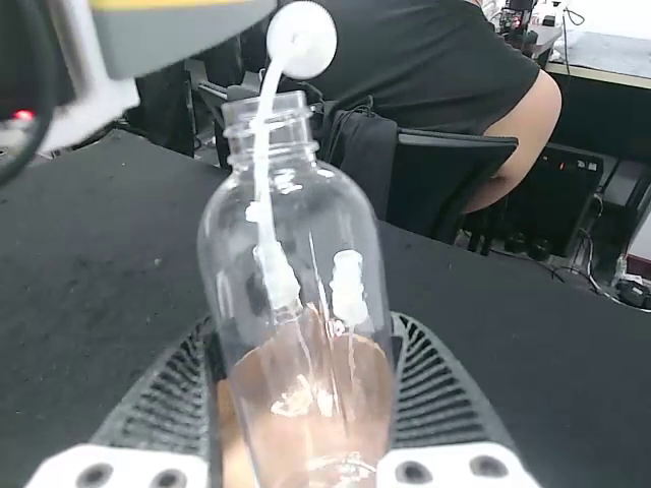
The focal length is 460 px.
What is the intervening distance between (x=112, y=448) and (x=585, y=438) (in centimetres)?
35.0

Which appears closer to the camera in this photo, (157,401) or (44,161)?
(157,401)

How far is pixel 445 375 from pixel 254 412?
0.190 feet

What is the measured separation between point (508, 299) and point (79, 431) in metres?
0.378

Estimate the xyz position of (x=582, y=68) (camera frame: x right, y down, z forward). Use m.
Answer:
(0.679, -0.440, 1.192)

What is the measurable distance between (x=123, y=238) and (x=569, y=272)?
45.98 inches

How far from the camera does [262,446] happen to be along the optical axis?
139mm

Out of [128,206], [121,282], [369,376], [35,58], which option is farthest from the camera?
[128,206]

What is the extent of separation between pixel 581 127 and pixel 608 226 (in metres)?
0.302

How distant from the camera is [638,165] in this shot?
1.272 metres

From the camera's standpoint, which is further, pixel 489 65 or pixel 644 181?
pixel 644 181

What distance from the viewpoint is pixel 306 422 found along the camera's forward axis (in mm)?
138

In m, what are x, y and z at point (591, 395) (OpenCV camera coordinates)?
(0.213, 0.123, 0.362)

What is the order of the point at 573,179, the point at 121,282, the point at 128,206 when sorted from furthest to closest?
the point at 573,179
the point at 128,206
the point at 121,282

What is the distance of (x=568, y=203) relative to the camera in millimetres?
1203

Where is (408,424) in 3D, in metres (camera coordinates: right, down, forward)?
(0.020, 0.041, 0.103)

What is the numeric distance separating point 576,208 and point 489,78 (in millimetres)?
707

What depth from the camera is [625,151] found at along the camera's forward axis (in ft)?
4.171

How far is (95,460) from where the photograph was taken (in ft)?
0.295

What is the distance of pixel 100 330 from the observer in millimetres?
401

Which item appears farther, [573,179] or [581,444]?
[573,179]

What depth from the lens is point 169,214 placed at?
1.781 ft

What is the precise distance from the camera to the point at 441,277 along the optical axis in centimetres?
46.7
